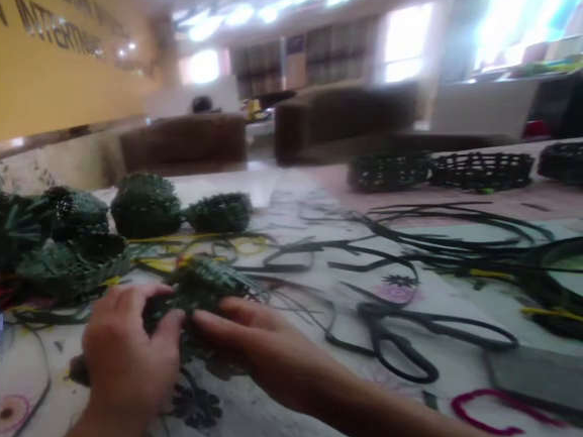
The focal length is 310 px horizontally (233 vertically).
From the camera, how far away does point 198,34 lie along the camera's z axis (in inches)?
174.06

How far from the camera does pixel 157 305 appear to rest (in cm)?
28.3

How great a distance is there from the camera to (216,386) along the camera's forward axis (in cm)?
35.8

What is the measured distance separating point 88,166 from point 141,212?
1168 millimetres

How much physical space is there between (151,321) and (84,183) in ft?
5.17

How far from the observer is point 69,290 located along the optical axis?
42.9 cm

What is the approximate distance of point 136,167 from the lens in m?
1.86

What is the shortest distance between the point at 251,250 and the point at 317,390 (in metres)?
0.41

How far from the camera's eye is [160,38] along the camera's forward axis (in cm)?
438.1

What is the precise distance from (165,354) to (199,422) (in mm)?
154

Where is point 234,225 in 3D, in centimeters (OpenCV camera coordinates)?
(-10.5, 1.8, 71.9)

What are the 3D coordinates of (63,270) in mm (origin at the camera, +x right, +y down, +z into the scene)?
(-411, 144, 520)

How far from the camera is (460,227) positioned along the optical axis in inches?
31.61

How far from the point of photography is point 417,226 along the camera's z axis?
79.7cm

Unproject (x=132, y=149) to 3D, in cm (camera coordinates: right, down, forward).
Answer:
(-84.4, -56.2, 173.8)

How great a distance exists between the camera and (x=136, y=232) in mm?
701
